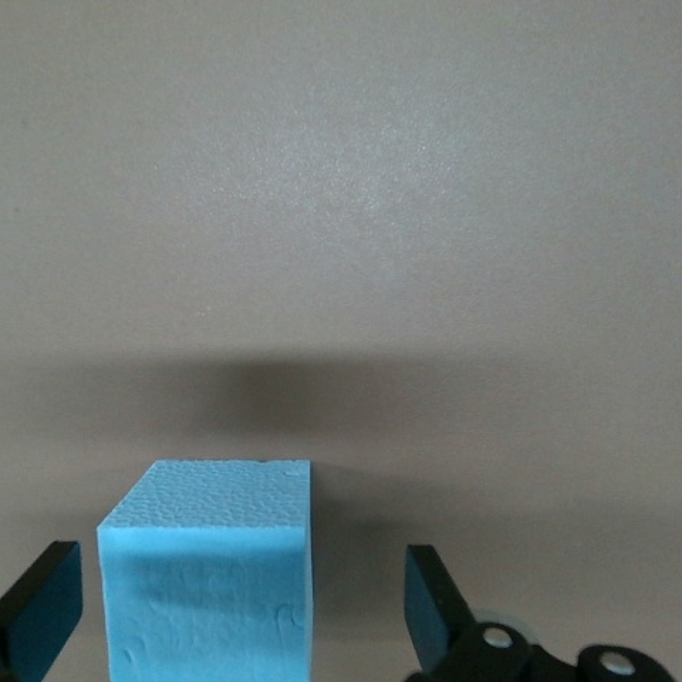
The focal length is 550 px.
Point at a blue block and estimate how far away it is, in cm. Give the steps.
Location: (205, 550)
Edges: (103, 571), (310, 571)
Size in pixels = 310 - 103 = 207 px
Real size ≈ 5.4 cm
Depth = focal length · real size / size in pixels = 550 · 5.4 / 207 = 14.3 cm
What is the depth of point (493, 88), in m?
0.18
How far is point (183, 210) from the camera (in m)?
0.19
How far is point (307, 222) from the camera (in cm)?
18.7
